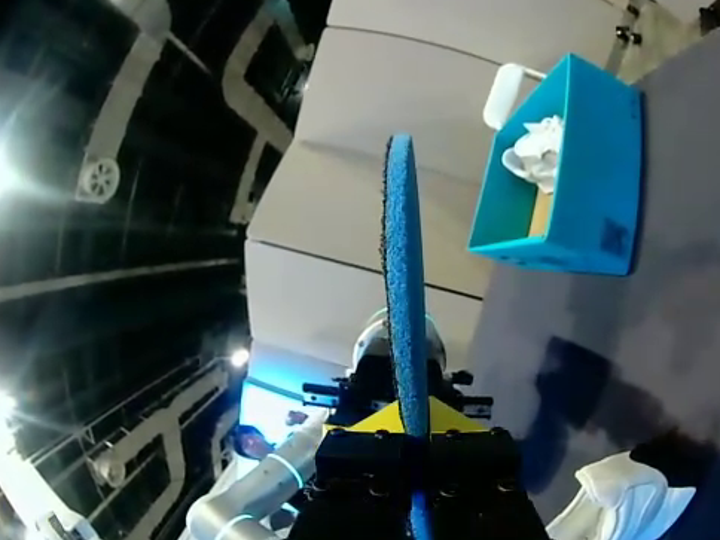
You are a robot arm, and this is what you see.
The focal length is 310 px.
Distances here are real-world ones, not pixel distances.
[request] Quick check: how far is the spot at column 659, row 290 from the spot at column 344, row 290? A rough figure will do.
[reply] 5 ft
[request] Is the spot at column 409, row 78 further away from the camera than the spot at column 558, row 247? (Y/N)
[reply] Y
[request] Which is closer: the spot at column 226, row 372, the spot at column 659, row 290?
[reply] The spot at column 659, row 290
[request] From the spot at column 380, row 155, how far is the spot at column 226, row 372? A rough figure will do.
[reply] 17 ft
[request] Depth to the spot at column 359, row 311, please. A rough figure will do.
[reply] 6 ft
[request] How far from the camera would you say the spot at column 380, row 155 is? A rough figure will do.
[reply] 6 ft
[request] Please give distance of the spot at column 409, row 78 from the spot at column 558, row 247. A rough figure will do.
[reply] 6 ft
